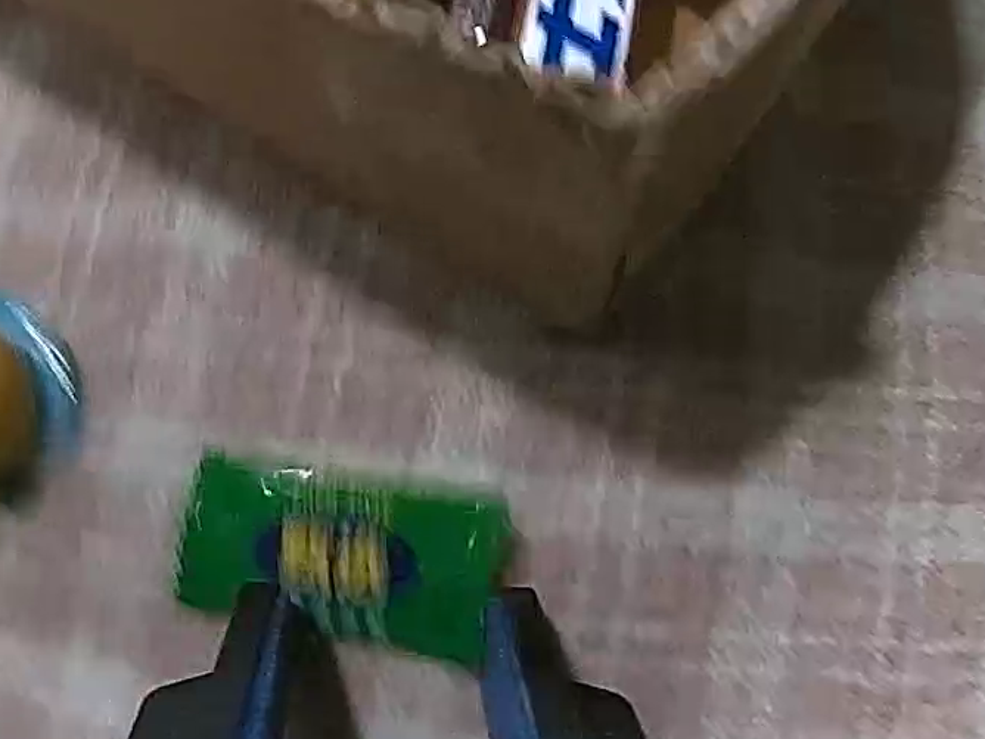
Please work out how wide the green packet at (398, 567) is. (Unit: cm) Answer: Around 2.2 centimeters, I'd say.
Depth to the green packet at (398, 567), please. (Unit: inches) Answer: Depth: 4.9 inches.
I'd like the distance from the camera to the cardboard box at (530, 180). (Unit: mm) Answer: The camera is 96 millimeters from the cardboard box at (530, 180).
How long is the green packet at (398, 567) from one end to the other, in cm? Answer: It comes to about 4.7 centimeters.
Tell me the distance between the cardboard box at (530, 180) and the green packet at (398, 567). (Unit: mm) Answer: Somewhere around 57 millimeters.
